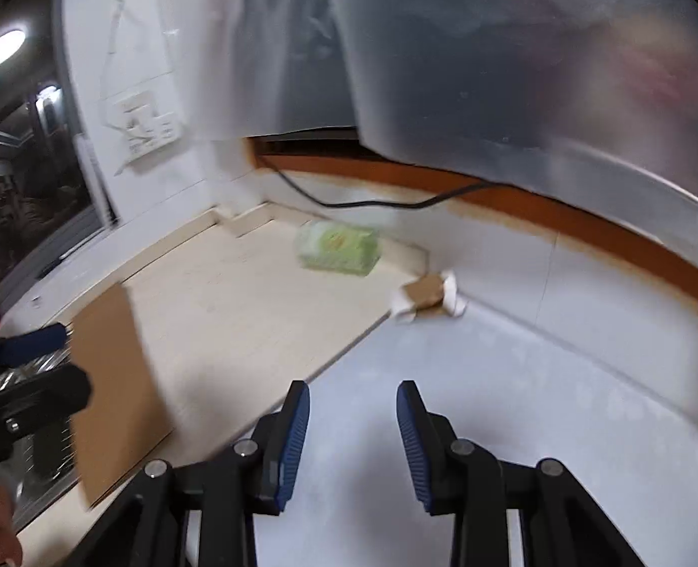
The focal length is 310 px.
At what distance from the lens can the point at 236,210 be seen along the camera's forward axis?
58.4 centimetres

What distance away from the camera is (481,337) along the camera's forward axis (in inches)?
11.48

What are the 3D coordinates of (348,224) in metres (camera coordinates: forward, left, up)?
(0.454, 0.000, 0.089)

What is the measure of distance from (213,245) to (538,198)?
577 mm

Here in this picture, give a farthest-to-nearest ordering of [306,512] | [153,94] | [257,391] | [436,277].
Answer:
1. [153,94]
2. [436,277]
3. [257,391]
4. [306,512]

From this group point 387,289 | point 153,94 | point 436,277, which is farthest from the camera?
point 153,94

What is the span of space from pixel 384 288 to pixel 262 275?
0.19 metres

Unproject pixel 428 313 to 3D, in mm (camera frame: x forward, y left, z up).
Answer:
(332, -88, -33)

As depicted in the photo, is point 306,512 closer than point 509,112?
No

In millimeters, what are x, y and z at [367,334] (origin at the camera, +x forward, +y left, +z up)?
(324, -20, -55)

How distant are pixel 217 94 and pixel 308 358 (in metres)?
0.41

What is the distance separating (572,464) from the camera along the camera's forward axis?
164mm

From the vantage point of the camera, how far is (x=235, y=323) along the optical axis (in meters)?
0.38

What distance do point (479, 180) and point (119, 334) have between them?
539 mm

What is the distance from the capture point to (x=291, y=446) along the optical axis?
0.08 metres

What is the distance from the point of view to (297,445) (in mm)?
87

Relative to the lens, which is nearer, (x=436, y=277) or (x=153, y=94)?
(x=436, y=277)

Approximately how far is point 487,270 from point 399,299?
0.10 m

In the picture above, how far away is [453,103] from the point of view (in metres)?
0.17

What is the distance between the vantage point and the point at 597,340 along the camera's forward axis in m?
0.22

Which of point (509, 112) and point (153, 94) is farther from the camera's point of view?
point (153, 94)

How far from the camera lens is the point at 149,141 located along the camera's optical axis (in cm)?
49.1

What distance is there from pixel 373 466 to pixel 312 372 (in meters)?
0.12
